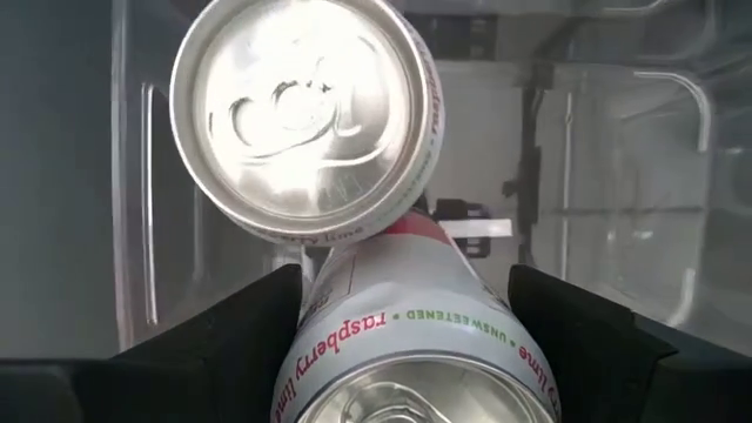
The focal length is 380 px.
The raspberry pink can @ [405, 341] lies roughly 4.4 centimetres from the fingertips.
